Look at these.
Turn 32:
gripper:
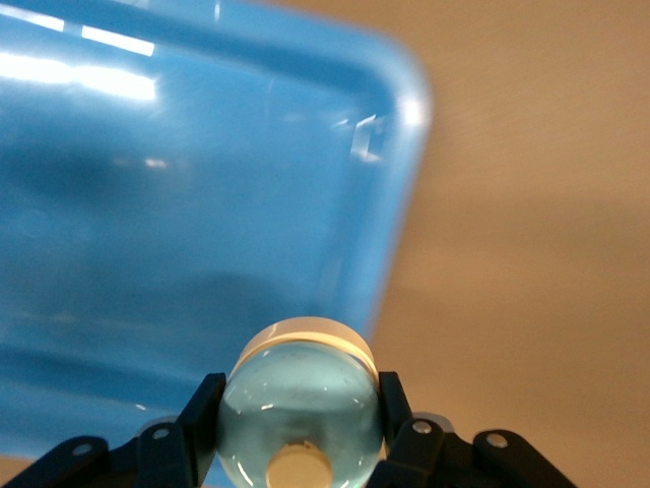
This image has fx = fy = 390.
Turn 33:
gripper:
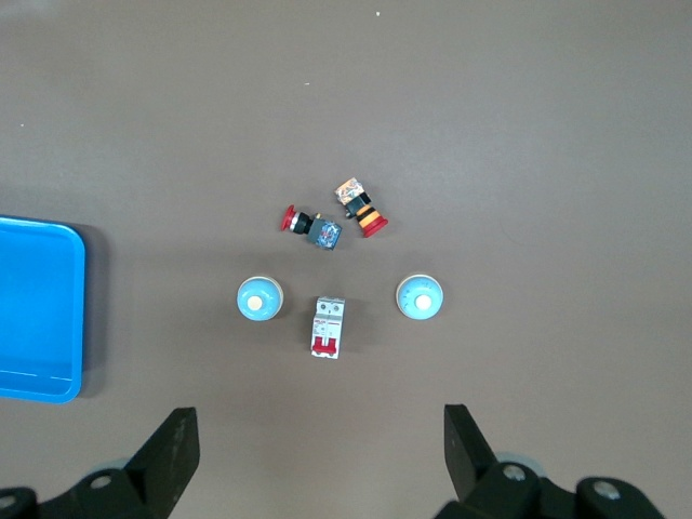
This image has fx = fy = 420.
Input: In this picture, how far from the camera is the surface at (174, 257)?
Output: 0.60 metres.
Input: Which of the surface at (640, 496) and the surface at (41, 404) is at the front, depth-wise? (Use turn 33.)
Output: The surface at (640, 496).
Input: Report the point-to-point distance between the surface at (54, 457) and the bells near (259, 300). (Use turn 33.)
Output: 0.44 metres.
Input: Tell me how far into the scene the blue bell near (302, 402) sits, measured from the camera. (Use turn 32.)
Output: 0.12 metres.
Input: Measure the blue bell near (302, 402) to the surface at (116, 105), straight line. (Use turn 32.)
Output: 0.18 metres.
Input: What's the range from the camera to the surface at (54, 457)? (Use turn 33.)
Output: 0.65 metres.
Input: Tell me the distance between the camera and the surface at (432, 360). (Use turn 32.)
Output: 0.25 metres.
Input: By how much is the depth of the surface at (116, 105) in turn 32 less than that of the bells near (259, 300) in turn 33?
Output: 0.35 metres.
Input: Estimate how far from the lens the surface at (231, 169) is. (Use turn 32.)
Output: 0.21 metres.
